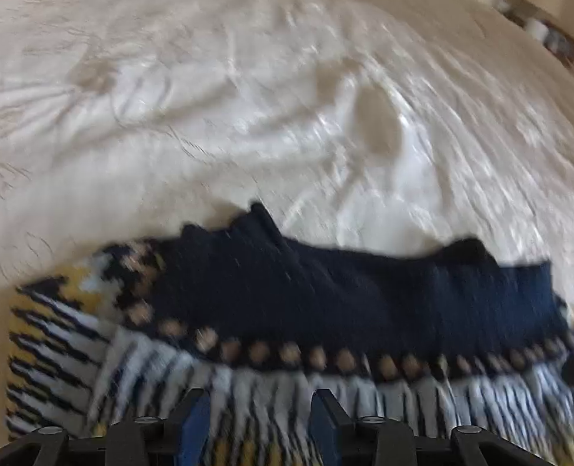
Input: Along the camera's viewing axis, how much farther is the surface at [226, 7] than the patterned jumper seen at [325, 354] in cm?
Output: 35.2
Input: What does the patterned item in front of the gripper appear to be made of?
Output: Soft, knitted-looking fabric.
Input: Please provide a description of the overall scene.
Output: A patterned textile item, with a dark navy area bordered by a row of light dots above pale and dark markings, lies across a wrinkled white surface. Some yellow is visible in its pattern, mainly towards the left and along the bottom. Dark gripper fingers extend into view at the bottom edge.
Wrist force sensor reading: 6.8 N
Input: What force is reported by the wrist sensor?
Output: The wrist sensor reports a force of 6.8 N.
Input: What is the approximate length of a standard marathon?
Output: A standard marathon is approximately 42.2 kilometres long.
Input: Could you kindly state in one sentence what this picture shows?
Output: The picture shows a robotic gripper positioned near a crumpled, patterned piece of fabric on a wrinkled, off-white surface.
Input: Which is further off, the surface at [506, 3] or the point seen at [89, 114]?
Output: surface at [506, 3]
Input: need distance the point seen at [89, 114] to the patterned jumper seen at [325, 354]
Report lengths in cm.
Output: 25.7
